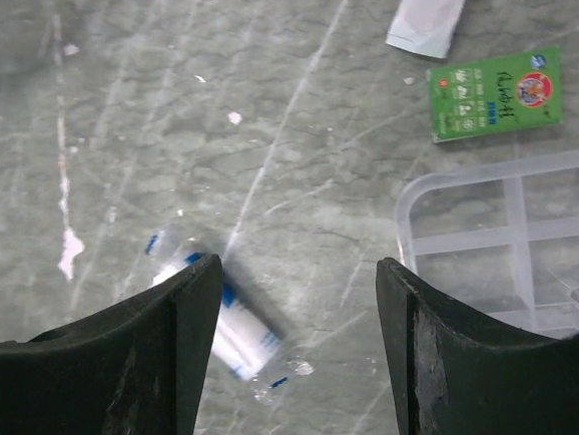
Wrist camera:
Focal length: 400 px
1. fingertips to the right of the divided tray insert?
no
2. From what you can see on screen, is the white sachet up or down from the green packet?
up
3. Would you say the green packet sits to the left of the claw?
no
